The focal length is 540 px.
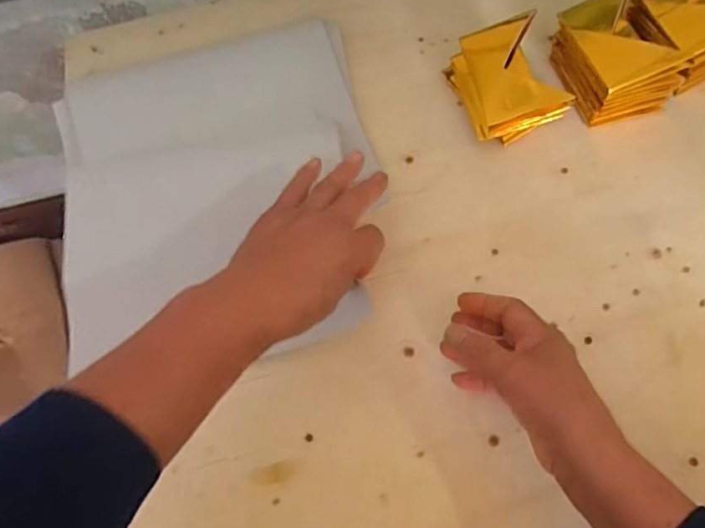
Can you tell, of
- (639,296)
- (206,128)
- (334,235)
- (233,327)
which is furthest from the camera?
(206,128)

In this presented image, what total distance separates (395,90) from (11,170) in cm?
63.7

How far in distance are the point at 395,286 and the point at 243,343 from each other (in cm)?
16.3

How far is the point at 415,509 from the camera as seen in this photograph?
378 millimetres

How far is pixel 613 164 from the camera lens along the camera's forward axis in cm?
45.6

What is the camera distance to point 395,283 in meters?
0.444

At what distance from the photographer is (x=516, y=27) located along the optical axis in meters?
0.465

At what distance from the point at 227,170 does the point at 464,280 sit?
229mm

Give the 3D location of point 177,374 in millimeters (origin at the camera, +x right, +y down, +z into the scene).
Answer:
(-87, 56, 290)

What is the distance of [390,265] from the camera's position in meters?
0.451

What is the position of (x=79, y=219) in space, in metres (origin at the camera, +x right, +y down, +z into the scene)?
(-0.231, -0.039, 0.502)

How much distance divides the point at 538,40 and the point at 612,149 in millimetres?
140

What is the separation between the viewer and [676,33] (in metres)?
0.453

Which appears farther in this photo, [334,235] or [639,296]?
[639,296]

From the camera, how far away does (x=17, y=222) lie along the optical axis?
0.976 m

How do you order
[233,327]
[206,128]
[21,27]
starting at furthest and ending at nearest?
[21,27] > [206,128] > [233,327]

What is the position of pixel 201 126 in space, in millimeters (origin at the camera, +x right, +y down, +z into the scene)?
(-135, -126, 518)

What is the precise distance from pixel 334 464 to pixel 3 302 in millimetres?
786

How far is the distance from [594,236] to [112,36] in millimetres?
537

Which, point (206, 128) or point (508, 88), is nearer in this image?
point (508, 88)

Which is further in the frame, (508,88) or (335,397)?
(508,88)

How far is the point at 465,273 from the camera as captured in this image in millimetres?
441

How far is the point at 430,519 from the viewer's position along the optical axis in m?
0.374
